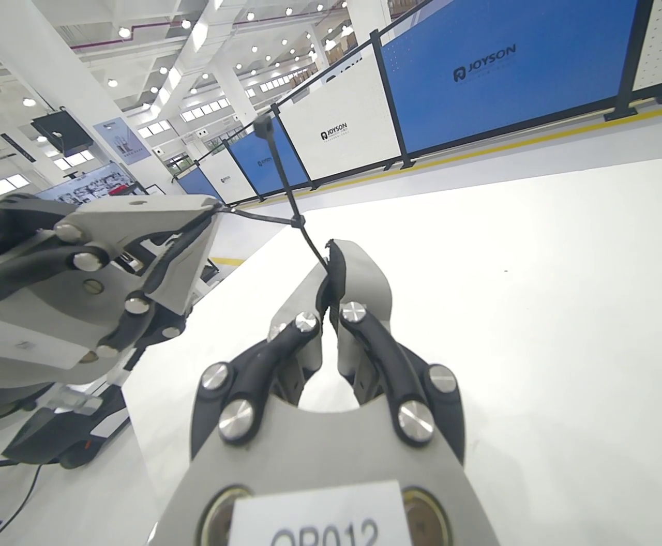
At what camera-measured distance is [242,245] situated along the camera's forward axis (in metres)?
2.552

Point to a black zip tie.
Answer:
(283, 176)

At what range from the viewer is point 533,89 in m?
1.526

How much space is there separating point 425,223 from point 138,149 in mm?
5385

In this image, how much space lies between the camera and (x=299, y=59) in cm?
603.3

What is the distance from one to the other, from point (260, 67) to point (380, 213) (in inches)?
283.80

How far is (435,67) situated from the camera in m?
1.692

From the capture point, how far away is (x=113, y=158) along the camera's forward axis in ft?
12.426

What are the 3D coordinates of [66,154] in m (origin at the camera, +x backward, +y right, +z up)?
(-3.698, -4.368, 1.689)

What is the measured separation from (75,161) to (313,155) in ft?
14.741

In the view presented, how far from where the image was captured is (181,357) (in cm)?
39.2

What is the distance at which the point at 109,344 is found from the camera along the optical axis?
11.0 centimetres

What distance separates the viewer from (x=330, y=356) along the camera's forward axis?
27.2cm

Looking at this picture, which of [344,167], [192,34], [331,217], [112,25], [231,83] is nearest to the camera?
[331,217]

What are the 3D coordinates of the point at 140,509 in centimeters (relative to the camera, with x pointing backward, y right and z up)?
(-90.7, -78.5, -100.8)

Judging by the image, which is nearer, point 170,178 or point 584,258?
point 584,258

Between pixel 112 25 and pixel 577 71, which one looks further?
pixel 112 25

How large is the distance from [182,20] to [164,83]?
1.377 m
